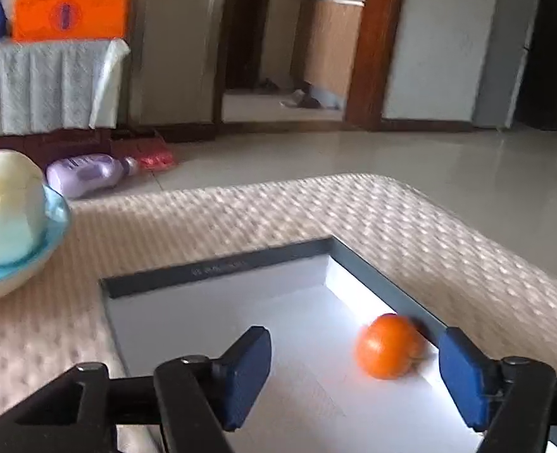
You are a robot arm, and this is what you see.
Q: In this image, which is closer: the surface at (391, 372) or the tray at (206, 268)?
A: the surface at (391, 372)
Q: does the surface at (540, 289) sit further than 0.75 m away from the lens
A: no
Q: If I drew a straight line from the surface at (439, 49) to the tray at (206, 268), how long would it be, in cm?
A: 274 cm
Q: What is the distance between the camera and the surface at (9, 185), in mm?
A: 305 mm
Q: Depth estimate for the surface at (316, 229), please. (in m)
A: 0.45 m
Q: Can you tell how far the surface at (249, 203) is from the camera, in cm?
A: 49 cm
